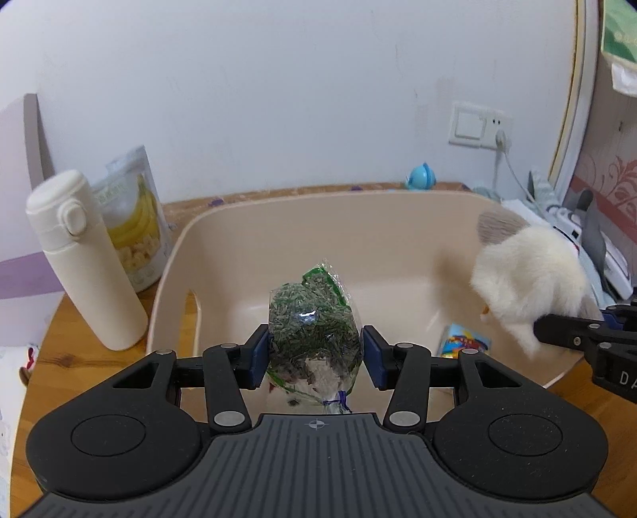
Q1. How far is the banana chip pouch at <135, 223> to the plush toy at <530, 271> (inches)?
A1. 14.7 in

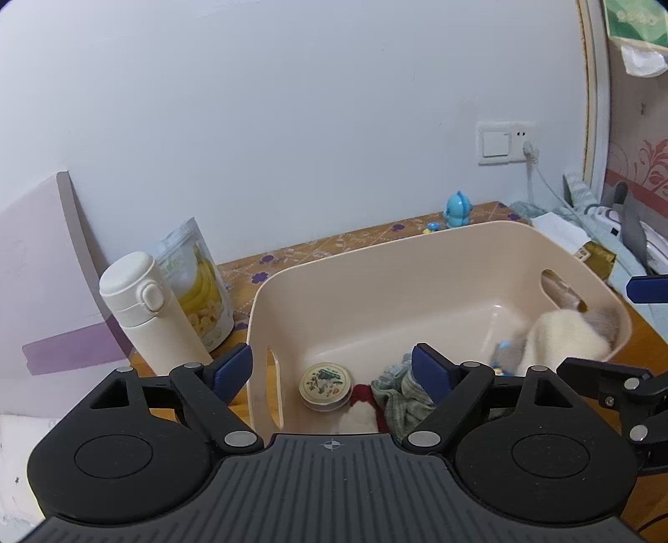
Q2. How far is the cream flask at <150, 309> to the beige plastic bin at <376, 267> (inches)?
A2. 8.5 in

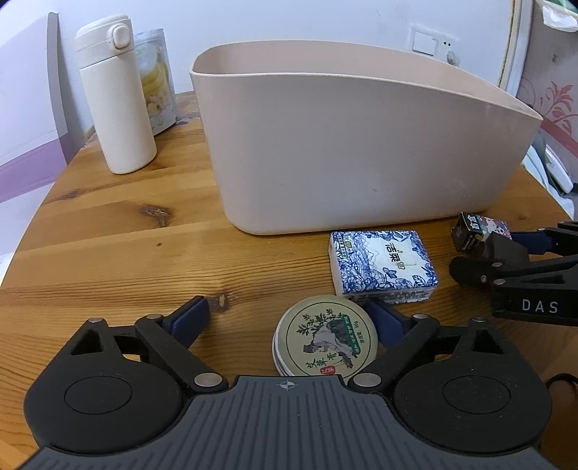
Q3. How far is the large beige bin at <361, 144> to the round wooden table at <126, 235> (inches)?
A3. 7.6 in

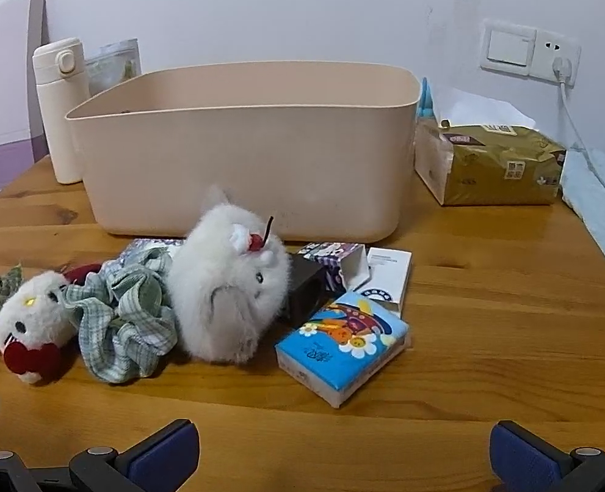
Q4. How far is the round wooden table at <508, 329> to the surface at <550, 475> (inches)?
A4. 8.4 in

